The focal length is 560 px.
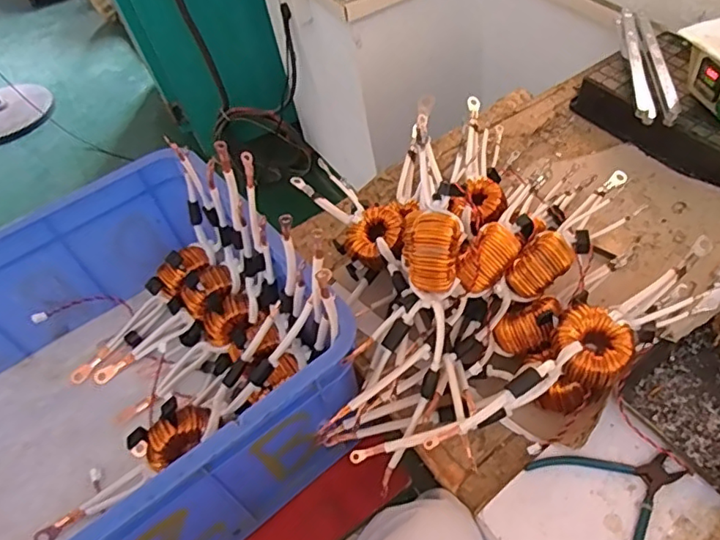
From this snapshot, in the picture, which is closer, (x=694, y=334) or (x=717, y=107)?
(x=694, y=334)

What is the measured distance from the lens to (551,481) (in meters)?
0.530

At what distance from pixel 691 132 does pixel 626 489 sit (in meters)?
0.515

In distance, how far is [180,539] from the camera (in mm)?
582

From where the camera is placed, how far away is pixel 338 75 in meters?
1.516

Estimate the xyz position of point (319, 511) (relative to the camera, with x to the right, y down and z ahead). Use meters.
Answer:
(-0.040, 0.262, 0.628)

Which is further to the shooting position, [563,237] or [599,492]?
[563,237]

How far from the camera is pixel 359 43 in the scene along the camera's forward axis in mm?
1226

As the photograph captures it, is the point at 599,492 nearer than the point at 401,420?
Yes

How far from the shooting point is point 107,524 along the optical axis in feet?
1.516

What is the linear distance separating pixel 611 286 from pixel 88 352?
27.24 inches

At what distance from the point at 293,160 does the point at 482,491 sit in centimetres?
148.7

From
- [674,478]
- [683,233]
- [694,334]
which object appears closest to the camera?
[674,478]

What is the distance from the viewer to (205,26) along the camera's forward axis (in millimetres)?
1675

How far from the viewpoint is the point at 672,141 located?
2.475 ft

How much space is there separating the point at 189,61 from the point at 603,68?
1.359 meters

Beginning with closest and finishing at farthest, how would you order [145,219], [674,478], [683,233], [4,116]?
[674,478] → [683,233] → [145,219] → [4,116]

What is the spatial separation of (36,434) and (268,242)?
15.27 inches

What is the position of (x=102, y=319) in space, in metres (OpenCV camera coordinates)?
(-0.352, 0.068, 0.832)

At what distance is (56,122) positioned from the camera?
2.412 metres

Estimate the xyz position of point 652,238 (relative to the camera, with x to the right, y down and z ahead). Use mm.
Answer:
(398, -42, 709)

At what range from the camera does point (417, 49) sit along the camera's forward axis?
1305 millimetres

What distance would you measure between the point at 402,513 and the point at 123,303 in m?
0.504
